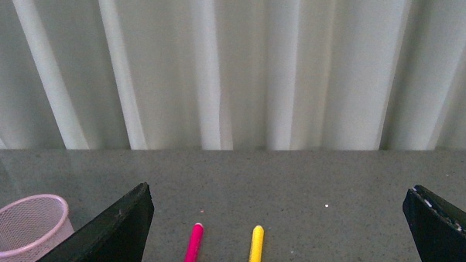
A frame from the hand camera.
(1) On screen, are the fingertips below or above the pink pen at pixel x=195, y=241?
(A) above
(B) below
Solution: (A) above
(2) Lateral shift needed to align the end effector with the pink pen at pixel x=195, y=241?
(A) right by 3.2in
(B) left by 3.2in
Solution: (B) left by 3.2in
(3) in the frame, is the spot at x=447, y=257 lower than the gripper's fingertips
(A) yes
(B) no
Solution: (A) yes
